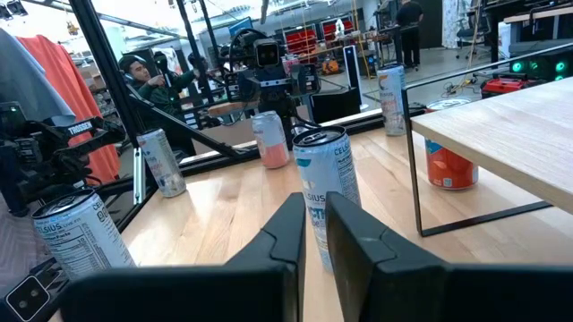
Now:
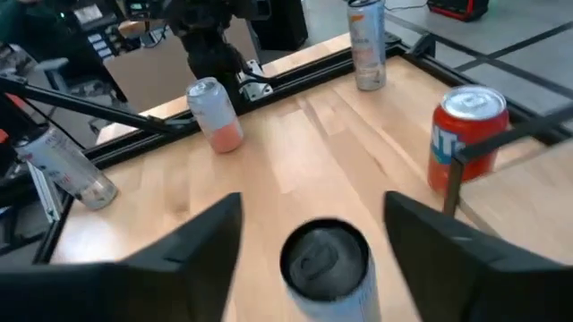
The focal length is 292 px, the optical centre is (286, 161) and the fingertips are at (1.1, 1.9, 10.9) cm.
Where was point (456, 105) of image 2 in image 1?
[437, 106]
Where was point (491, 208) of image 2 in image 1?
[432, 122]
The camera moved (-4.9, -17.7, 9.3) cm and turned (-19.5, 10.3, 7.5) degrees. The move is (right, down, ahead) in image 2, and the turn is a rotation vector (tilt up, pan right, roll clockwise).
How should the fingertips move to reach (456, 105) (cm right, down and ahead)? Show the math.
In image 1: (437, 106)
Lens distortion: small
Corrected for the turn = (437, 106) rotated by (19.5, -10.3, -7.5) degrees = (376, -18)
Shift in y = -18 − 105 = -123 px
Pixels from centre = -18 − 161 = -179 px
Depth = (focal length × move down − pixels from centre × move ahead) / shift = (292 × (-17.7) − (-179) × 9.3) / (-123) = (-5168.4 − (-1664.7)) / (-123) = -3503.7 / (-123) = 28.5 cm
Right of the camera = (x − centre x) × depth / focal length = (456 − 286) × 28.5 / 292 = 16.6 cm
Down from the camera = (y − centre y) × depth / focal length = (105 − 161) × 28.5 / 292 = -5.5 cm
From the fingertips = (right, down, depth) − fingertips = (16.6, -5.5, 28.5) − (1.1, 1.9, 10.9) = (15.5, -7.4, 17.6) cm
Is that point where the fingertips would close? no
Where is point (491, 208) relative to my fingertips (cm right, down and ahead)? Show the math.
In image 1: (432, 122)
Lens distortion: small
Corrected for the turn = (432, 122) rotated by (19.5, -10.3, -7.5) degrees = (371, 2)
Shift in y = 2 − 208 = -206 px
Pixels from centre = 2 − 161 = -159 px
Depth = (focal length × move down − pixels from centre × move ahead) / shift = (292 × (-17.7) − (-159) × 9.3) / (-206) = (-5168.4 − (-1478.7)) / (-206) = -3689.7 / (-206) = 17.9 cm
Right of the camera ≈ 12.7 cm
Down from the camera ≈ 3.0 cm
From the fingertips = (right, down, depth) − fingertips = (12.7, 3.0, 17.9) − (1.1, 1.9, 10.9) = (11.6, 1.1, 7.0) cm
Is that point where the fingertips would close? no
